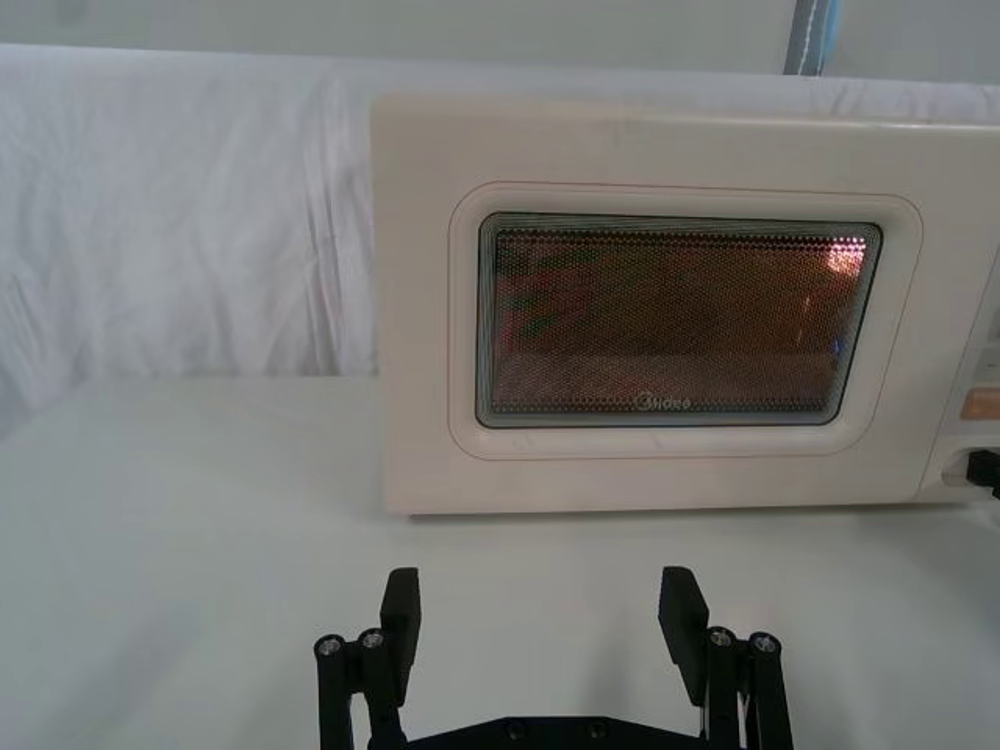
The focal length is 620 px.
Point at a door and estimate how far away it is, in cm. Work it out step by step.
Location: (672, 335)
Endpoints: (682, 116), (688, 507)
Apparent span = sqrt((688 - 682)^2 + (507 - 116)^2) = 391 px
Physical span ≈ 23.0 cm
Distance from the camera = focal length * physical span / apparent span = 620 * 23.0 / 391 = 36.5 cm
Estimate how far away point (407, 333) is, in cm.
32.7
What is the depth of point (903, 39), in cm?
85.3
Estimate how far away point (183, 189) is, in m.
0.604
